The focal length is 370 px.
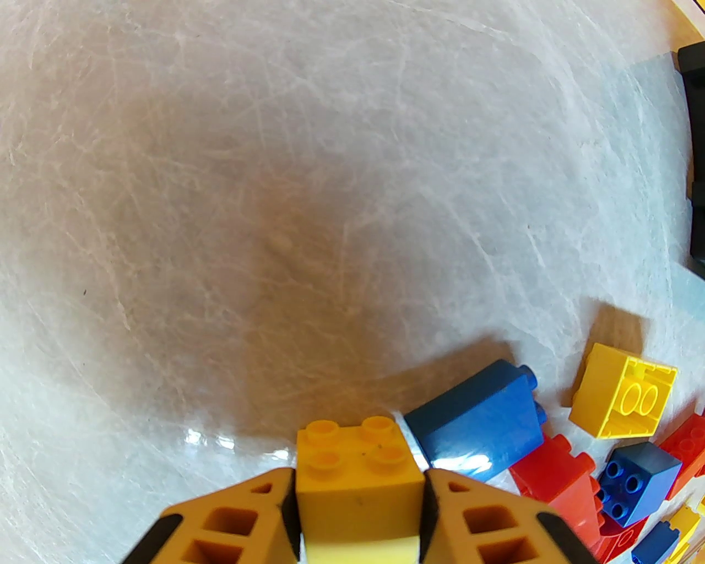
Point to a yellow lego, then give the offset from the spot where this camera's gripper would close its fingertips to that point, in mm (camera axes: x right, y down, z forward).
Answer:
(352, 457), offset (6, -4, -3)

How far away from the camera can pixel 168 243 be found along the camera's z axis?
9.5 centimetres

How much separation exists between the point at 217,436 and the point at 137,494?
0.158 feet

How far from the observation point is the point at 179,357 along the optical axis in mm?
100

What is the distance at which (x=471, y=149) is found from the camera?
0.103m

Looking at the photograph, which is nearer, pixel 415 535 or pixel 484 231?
pixel 415 535

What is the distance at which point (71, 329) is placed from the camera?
0.093 meters

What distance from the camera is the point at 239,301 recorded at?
0.100 metres

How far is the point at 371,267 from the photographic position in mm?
104

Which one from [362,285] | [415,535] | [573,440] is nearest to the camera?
[415,535]

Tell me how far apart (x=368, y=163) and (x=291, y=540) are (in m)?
0.102

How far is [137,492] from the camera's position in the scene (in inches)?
4.10

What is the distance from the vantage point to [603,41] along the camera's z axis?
0.103m

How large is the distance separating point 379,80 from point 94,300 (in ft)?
0.359

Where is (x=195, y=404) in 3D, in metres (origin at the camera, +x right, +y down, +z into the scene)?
(-0.048, 0.033, 0.103)

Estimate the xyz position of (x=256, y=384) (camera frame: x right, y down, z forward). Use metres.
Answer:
(-0.028, 0.026, 0.105)
